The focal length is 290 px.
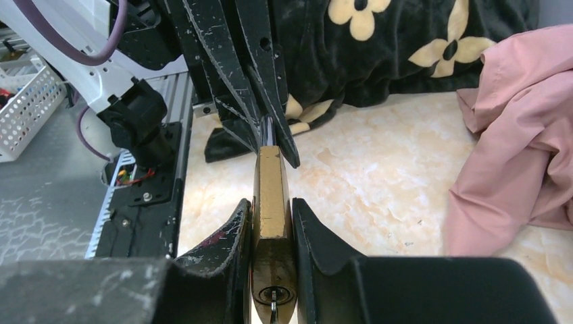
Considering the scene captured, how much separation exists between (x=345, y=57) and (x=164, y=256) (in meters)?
0.41

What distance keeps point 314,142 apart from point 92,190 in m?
0.39

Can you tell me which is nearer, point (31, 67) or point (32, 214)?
point (32, 214)

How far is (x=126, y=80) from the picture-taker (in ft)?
1.35

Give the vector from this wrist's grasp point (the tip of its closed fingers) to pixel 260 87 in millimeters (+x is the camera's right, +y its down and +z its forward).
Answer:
(-13, -70, 39)

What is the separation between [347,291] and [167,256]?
0.41m

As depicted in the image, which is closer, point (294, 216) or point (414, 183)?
point (294, 216)

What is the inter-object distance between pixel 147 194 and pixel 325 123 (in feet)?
1.08

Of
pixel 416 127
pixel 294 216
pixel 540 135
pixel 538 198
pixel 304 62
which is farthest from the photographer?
pixel 416 127

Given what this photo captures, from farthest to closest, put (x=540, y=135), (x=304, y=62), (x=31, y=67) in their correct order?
(x=31, y=67)
(x=304, y=62)
(x=540, y=135)

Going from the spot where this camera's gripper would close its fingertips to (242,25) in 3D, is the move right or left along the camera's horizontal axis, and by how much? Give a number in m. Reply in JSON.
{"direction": "left", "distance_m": 0.024}

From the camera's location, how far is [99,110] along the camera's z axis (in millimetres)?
408

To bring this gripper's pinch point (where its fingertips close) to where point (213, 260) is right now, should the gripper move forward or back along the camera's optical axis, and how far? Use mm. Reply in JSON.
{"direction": "back", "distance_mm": 75}

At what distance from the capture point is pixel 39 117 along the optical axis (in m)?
0.64

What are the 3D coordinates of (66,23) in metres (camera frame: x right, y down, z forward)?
(-0.265, -0.170, 0.347)

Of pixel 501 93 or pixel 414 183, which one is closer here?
pixel 501 93

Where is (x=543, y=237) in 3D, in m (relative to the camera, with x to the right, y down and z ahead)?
(0.318, 0.091, 0.357)

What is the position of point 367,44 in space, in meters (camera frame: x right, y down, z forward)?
(0.132, -0.195, 0.476)

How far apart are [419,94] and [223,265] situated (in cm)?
59.4

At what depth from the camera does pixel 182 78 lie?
722 mm

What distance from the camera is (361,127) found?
0.53 m

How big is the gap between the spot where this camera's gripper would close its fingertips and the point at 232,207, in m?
0.31

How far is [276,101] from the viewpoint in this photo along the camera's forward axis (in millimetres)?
186

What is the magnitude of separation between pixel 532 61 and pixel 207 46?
1.259 feet

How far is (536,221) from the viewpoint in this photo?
36.4 centimetres

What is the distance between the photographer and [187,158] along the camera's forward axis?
54.1 cm

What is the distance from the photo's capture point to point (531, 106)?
1.038ft
